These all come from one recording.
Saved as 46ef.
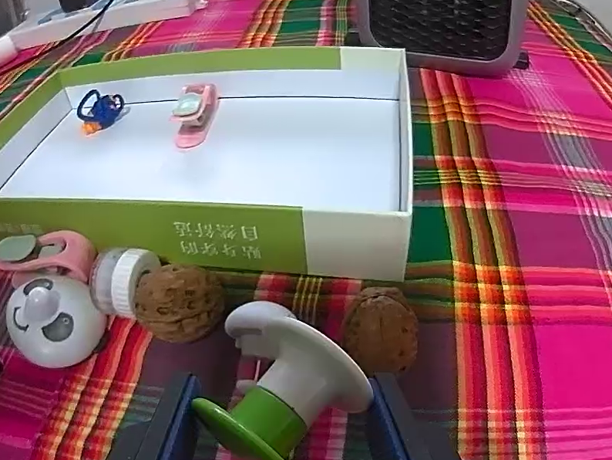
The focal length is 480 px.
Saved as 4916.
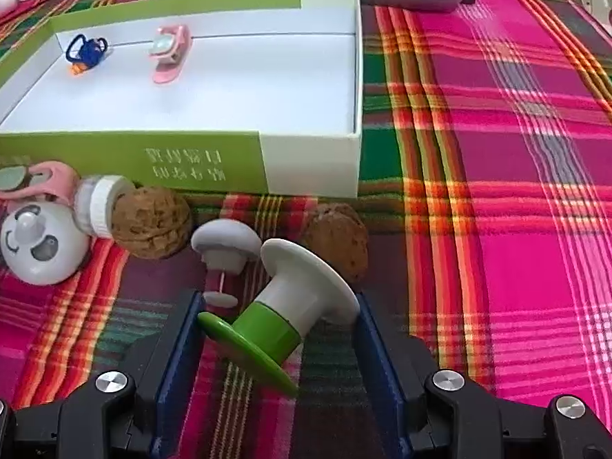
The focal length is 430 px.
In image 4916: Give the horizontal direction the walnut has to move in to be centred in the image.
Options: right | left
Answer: right
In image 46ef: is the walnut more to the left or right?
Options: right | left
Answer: left
